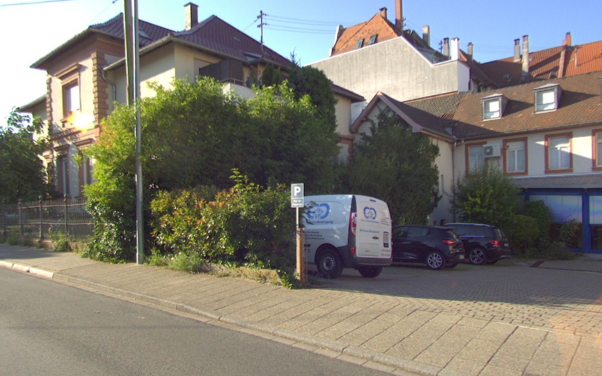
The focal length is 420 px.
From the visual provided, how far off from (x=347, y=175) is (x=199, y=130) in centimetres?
706

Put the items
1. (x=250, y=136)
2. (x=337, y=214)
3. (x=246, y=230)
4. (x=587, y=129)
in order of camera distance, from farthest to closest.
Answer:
(x=587, y=129) > (x=250, y=136) > (x=337, y=214) > (x=246, y=230)

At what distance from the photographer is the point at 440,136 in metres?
25.0

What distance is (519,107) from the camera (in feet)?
88.3

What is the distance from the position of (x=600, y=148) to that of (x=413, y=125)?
32.4 feet

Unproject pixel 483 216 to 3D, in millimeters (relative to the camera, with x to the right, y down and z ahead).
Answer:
(9119, 1380, 21488)

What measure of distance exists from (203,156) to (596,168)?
21.6 meters

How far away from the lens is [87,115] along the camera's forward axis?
733 inches

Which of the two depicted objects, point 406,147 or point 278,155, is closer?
point 278,155

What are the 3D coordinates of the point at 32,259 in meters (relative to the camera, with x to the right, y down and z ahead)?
(-7.88, 2.04, 11.80)

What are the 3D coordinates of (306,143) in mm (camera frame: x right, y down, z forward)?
(143, -1256, 12181)

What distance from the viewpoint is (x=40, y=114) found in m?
24.1

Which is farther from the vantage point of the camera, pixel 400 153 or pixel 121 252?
pixel 400 153

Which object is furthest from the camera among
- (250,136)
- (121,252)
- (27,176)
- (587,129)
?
(587,129)

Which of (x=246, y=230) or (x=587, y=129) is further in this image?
(x=587, y=129)

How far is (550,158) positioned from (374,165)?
12609 millimetres

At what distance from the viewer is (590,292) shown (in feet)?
28.2

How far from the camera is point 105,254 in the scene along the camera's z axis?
10530 mm

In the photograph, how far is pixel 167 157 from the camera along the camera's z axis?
10.6 m

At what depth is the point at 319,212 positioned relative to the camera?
30.0 ft

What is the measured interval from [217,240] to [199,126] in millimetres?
4065

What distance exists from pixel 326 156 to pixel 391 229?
4.35m

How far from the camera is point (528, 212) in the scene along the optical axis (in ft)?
70.4
